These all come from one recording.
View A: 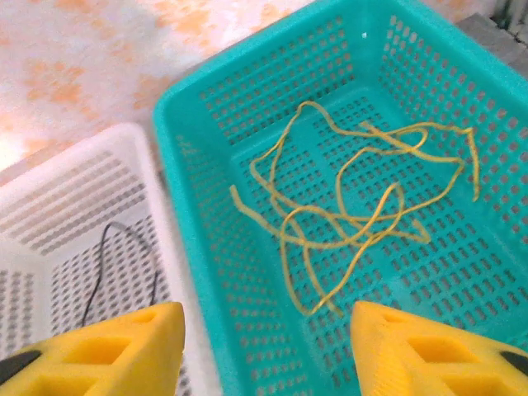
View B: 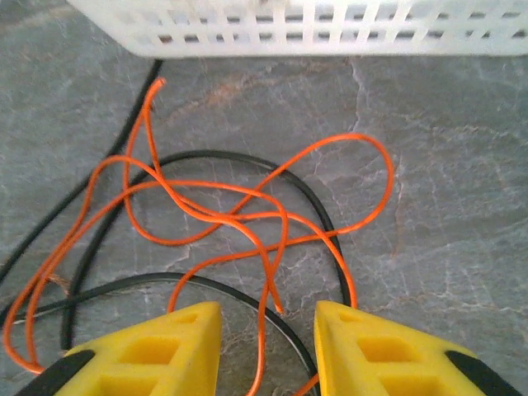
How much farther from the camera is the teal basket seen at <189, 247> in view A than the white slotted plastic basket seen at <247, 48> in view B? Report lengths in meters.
0.103 meters.
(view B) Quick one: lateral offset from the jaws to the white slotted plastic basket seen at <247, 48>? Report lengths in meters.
Left by 0.009 meters.
